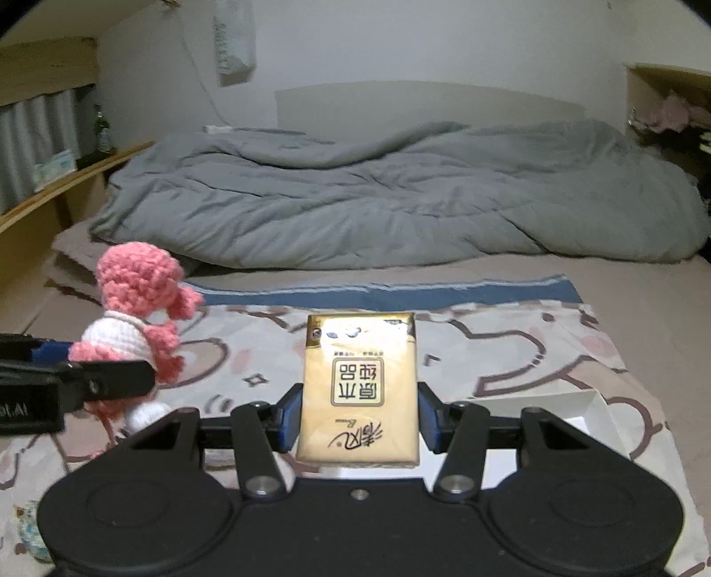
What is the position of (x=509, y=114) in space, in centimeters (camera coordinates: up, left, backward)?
(68.5, -51.4, -94.0)

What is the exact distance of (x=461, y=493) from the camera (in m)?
0.053

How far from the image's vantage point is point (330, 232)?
69.3cm

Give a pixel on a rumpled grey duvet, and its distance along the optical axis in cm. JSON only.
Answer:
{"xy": [400, 195], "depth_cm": 76.9}

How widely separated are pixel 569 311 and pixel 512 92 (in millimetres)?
890

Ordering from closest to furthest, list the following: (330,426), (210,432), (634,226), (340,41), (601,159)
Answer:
(210,432)
(330,426)
(634,226)
(601,159)
(340,41)

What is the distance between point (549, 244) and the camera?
2.207ft

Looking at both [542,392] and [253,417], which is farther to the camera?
[542,392]

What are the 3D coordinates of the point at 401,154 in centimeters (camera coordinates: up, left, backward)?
(45.4, -11.2, -89.8)

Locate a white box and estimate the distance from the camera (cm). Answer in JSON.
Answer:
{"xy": [591, 410], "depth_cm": 32.0}

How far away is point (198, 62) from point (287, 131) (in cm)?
49.1

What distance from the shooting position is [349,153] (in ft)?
2.972

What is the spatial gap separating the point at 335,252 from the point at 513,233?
40.1cm

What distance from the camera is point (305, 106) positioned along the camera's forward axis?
990mm

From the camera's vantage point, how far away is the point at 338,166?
35.64 inches

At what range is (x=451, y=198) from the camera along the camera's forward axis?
27.42 inches

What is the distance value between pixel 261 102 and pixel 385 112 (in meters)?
0.449

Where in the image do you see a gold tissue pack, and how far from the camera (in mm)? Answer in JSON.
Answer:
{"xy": [361, 389], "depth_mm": 125}

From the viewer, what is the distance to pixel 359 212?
0.711m

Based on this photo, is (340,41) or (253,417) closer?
(253,417)
